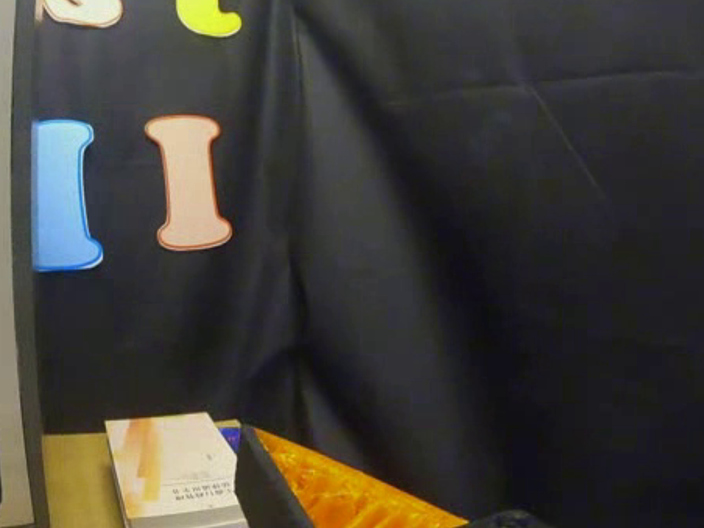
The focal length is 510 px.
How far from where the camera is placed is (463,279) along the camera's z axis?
837 mm

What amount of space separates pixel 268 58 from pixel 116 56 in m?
0.382

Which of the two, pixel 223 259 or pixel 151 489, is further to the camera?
pixel 223 259

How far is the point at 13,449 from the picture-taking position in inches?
12.92

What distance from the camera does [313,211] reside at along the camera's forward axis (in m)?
1.048

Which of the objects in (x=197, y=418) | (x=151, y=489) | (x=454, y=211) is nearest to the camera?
(x=151, y=489)

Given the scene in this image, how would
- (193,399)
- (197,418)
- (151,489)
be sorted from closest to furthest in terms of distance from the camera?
(151,489)
(197,418)
(193,399)

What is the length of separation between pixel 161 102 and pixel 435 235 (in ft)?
1.947

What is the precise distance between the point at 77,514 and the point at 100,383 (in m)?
0.337

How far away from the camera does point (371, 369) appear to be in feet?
3.206

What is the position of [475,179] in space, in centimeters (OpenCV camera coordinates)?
(21.5, -14.5, 80.3)

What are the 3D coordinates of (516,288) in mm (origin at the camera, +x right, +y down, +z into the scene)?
(271, 47, 768)

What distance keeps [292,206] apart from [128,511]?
782mm

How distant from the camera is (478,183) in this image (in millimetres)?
799

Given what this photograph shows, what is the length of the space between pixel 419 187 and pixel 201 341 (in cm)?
55.5

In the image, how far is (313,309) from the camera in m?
1.060

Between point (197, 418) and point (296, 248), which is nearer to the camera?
point (197, 418)

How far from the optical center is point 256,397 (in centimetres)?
109.4

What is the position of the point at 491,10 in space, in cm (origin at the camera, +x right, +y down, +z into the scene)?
(28.4, -44.0, 71.5)

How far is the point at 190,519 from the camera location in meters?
0.517

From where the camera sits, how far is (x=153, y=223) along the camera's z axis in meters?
0.868

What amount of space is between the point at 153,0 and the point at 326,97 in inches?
17.29

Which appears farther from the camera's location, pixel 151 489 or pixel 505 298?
pixel 505 298
